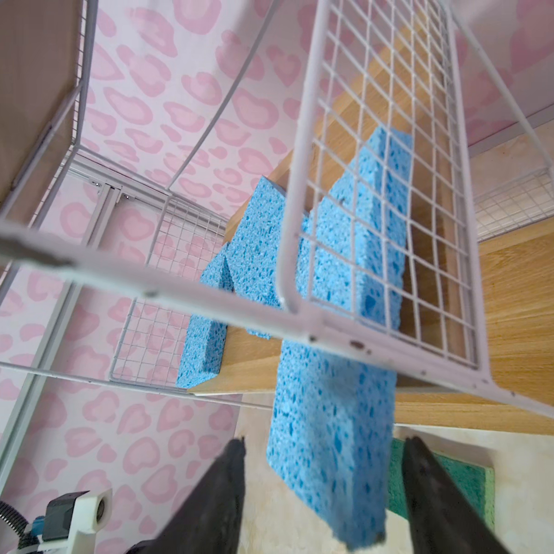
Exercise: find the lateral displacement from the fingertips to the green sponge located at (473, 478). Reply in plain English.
It's 14.3 centimetres right.
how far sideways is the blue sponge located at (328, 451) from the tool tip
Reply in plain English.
Maybe 0.2 centimetres right.
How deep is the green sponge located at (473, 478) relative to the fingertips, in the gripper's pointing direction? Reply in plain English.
12.2 centimetres from the fingertips.
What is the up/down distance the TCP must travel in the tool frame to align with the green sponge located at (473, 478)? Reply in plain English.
Estimate: 20.0 centimetres down.
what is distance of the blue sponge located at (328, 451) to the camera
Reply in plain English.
Looks like 9.5 centimetres.
